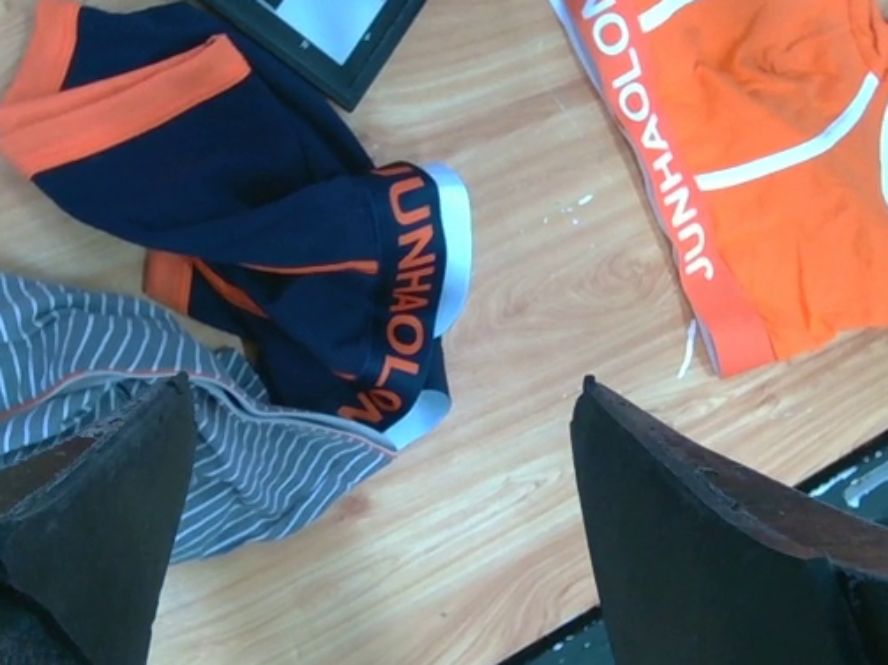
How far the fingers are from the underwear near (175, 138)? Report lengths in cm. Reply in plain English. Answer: 20 centimetres away.
